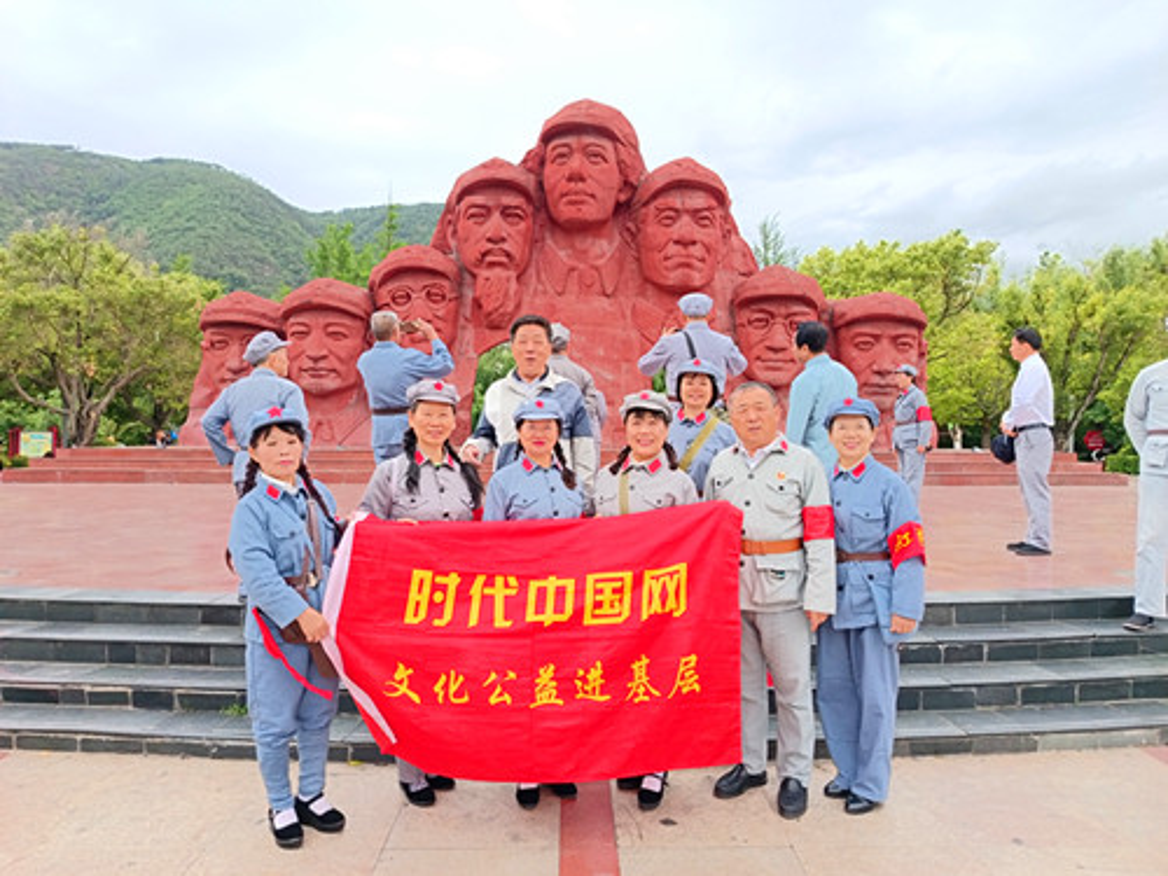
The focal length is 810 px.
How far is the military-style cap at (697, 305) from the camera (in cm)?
503.0
